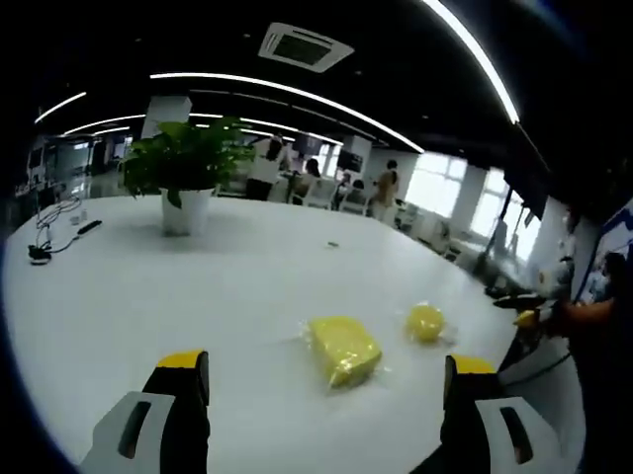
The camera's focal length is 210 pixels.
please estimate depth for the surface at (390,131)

4.06 m

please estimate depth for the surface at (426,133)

3.87 m

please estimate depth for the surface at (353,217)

1.27 m

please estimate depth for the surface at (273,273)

0.43 m

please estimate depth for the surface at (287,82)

2.88 m

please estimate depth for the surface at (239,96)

3.67 m

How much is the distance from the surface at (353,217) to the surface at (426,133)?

4.29 m

